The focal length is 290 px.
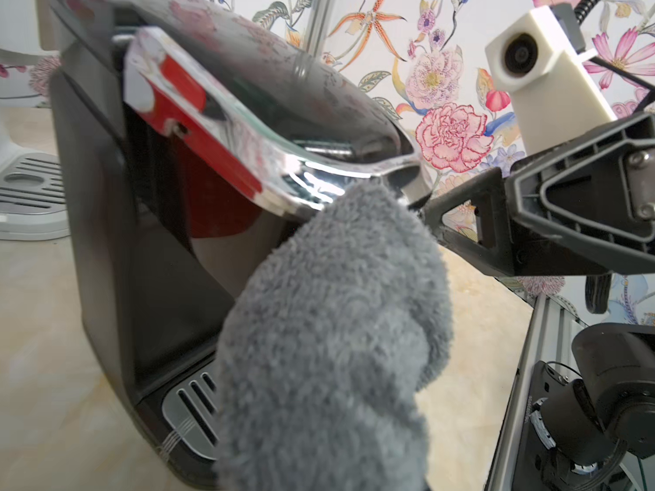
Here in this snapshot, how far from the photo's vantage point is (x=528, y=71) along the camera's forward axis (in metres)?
0.15

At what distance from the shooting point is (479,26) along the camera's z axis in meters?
0.51

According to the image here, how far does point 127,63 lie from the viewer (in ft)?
0.34

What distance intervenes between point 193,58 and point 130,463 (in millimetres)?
237

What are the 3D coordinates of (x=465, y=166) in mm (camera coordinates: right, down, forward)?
(295, -157, 595)

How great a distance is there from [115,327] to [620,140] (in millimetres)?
266

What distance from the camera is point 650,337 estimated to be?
0.24m

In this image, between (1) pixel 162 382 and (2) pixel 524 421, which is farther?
(2) pixel 524 421

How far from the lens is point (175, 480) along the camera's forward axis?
0.691 ft

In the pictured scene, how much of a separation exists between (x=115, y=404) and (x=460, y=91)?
0.67 m

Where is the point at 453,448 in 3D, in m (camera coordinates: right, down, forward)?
(0.034, 0.051, 0.077)

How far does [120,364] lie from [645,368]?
392 millimetres

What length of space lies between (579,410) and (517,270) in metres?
0.22

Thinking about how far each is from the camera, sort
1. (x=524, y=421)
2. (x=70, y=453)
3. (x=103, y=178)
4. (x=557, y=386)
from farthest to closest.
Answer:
(x=557, y=386), (x=524, y=421), (x=70, y=453), (x=103, y=178)

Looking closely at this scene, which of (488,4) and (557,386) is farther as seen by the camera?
(488,4)

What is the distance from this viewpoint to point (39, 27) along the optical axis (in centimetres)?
23.6

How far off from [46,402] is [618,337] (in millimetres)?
458

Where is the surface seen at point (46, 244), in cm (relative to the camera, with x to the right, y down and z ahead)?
(-26.4, -0.1, 30.7)

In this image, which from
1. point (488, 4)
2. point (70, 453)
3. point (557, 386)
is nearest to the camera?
point (70, 453)

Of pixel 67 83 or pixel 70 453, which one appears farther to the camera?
pixel 70 453

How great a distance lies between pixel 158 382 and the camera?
226 mm

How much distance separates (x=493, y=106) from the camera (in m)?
0.53

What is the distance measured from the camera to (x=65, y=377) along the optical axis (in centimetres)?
23.5
